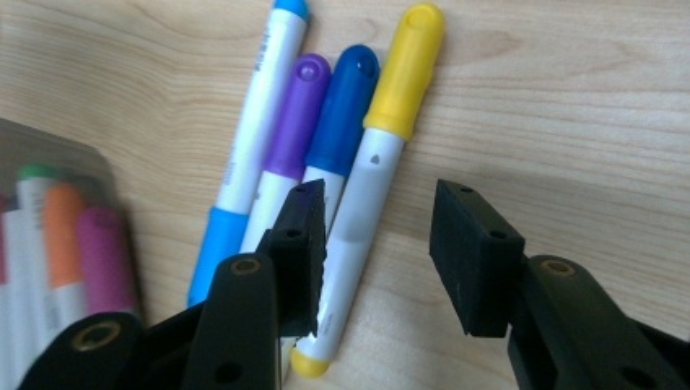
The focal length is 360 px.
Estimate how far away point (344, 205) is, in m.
0.12
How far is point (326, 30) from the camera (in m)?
0.14
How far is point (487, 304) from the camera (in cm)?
7.4
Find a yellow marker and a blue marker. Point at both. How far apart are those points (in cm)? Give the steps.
Yellow marker: pixel (375, 174), depth ≈ 11.8 cm
Blue marker: pixel (339, 122), depth ≈ 12.3 cm
Gap in the image plane ≈ 2.2 cm
Depth gap = 12.3 − 11.8 = 0.5 cm
Distance = √(gap in the image plane² + depth gap²) = √(2.2² + 0.5²) = 2.3 cm
